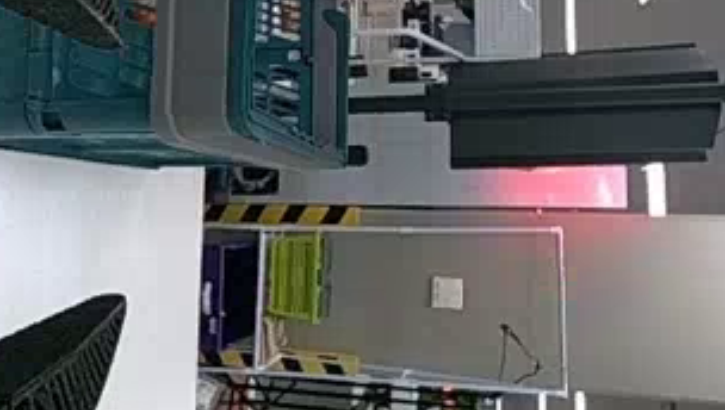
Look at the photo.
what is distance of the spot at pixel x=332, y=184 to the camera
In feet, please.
about 7.7ft

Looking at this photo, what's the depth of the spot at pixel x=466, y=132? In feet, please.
about 5.1ft

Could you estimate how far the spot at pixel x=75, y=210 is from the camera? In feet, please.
about 1.6ft

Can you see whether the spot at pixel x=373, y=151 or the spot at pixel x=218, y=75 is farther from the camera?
the spot at pixel x=373, y=151

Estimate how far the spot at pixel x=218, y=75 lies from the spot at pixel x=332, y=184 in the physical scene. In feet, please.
about 6.8ft

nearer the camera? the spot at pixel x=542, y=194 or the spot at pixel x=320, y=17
the spot at pixel x=320, y=17

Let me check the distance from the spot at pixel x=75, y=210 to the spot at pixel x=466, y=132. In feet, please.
about 4.0ft

